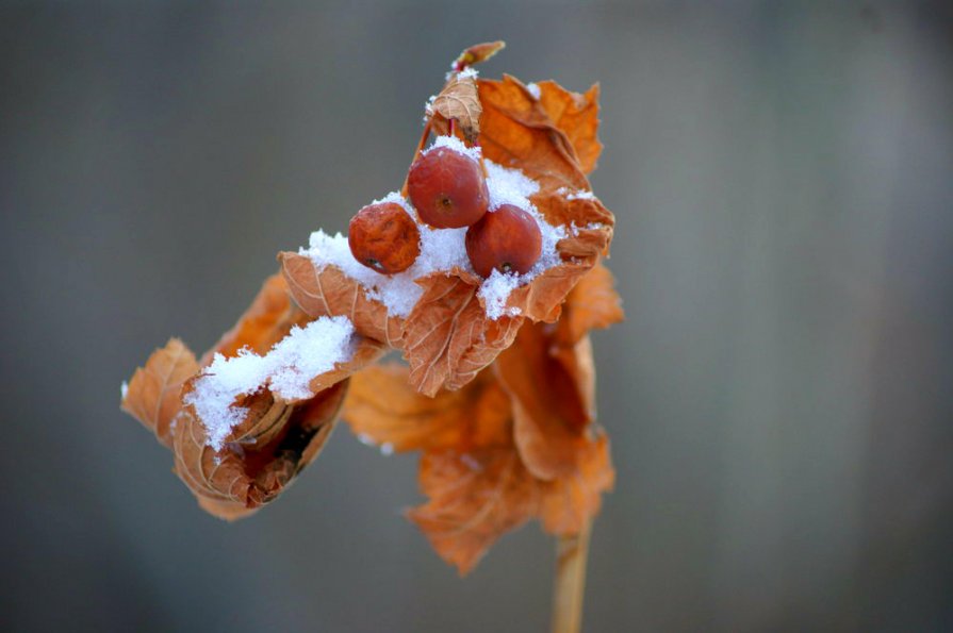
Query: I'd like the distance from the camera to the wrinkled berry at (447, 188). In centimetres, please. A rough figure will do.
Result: Around 12 centimetres.
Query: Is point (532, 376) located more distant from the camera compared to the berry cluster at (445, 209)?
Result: yes
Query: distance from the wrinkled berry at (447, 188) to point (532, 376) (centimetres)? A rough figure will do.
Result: Best guess: 7 centimetres.
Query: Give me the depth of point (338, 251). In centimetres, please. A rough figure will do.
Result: Roughly 14 centimetres.
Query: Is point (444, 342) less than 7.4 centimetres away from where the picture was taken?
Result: no
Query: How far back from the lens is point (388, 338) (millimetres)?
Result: The camera is 134 millimetres from point (388, 338).
